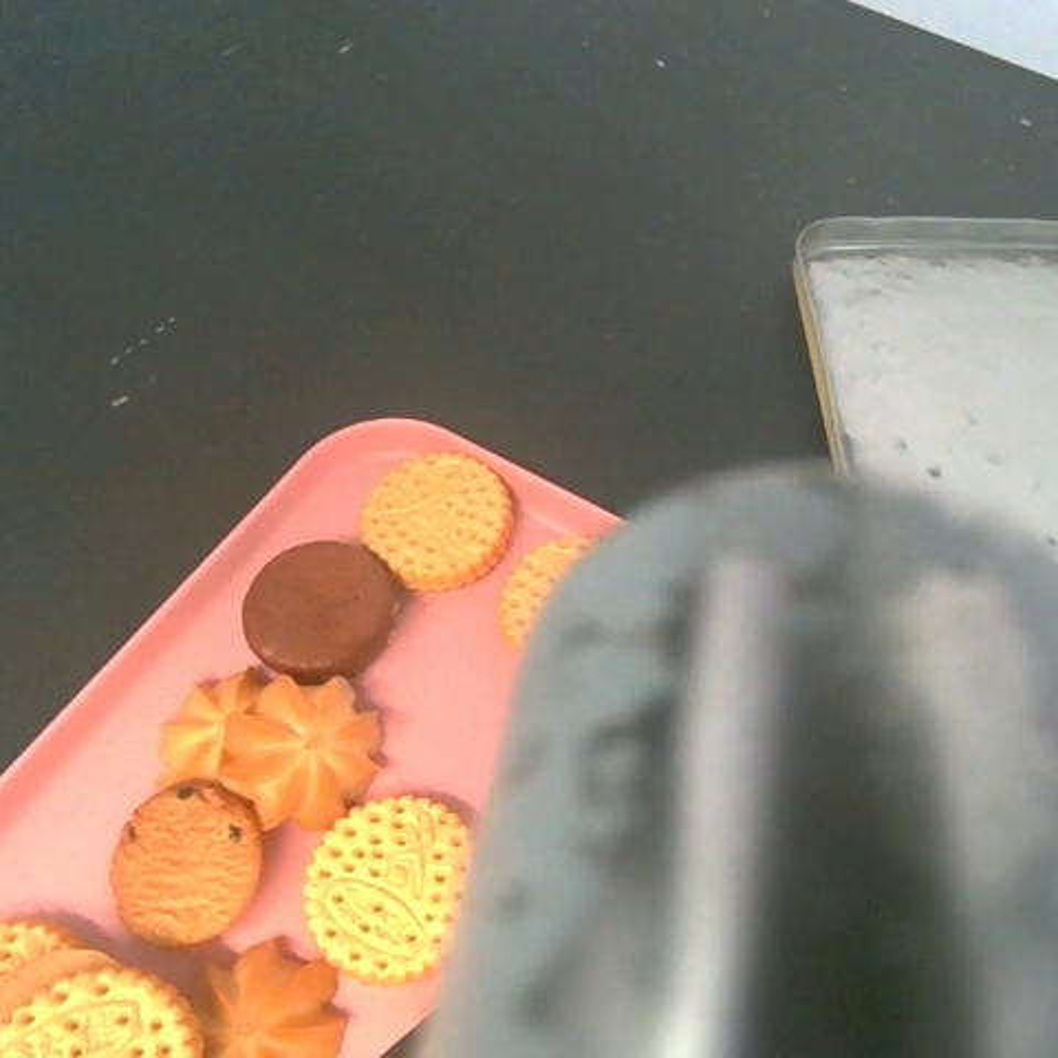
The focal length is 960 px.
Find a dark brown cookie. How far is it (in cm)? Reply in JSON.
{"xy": [322, 594], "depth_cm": 28.1}
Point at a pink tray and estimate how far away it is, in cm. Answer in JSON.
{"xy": [23, 858], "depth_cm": 25.5}
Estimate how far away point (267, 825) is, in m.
0.250
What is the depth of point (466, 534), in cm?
30.1
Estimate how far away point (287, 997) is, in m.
0.232
